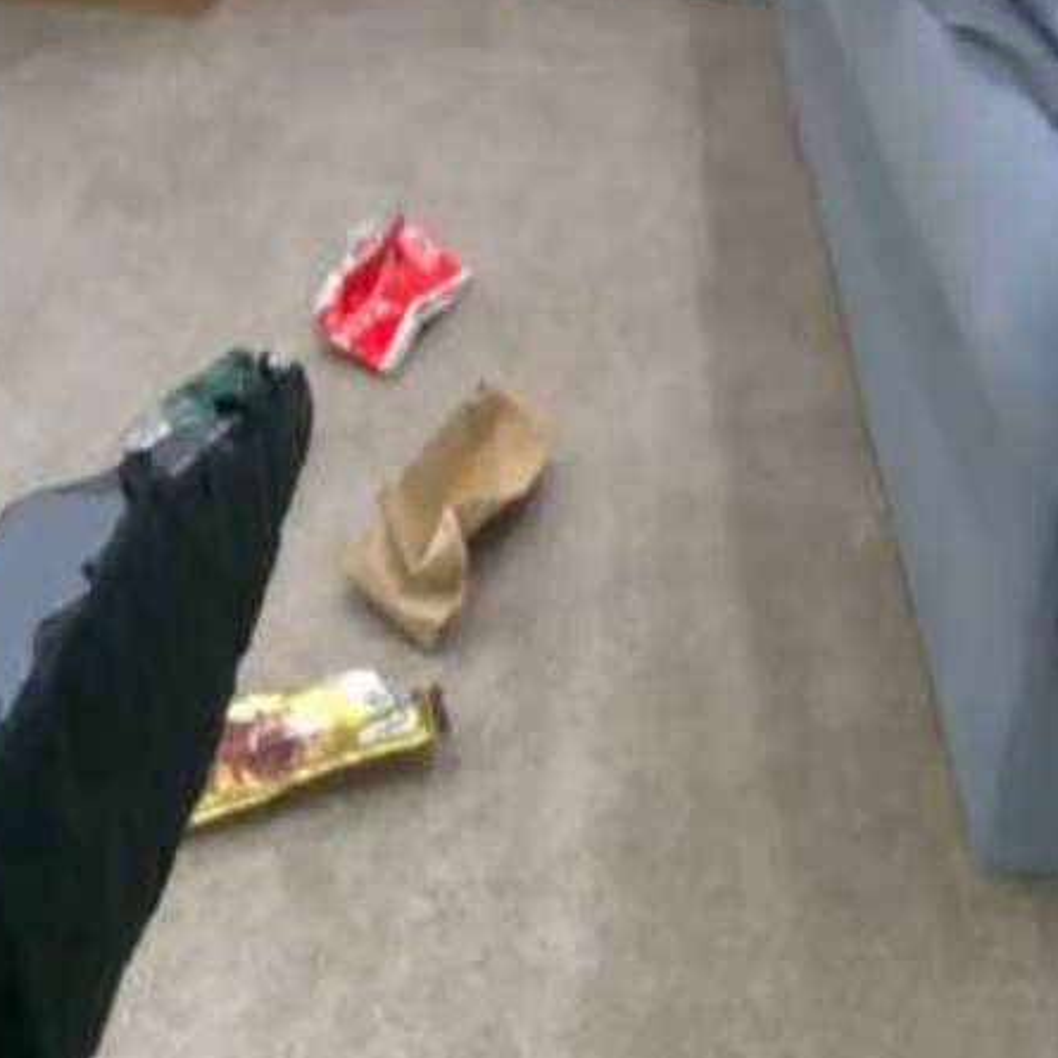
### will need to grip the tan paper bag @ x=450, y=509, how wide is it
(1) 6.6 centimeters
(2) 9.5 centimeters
1

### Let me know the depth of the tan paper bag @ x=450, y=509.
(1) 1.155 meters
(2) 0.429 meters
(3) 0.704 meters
3

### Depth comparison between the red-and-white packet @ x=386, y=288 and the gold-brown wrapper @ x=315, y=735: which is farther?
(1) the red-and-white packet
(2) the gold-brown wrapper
1

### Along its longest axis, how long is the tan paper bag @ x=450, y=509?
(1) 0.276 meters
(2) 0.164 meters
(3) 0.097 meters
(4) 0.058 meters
2

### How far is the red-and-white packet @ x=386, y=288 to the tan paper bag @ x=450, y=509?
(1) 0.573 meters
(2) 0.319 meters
2

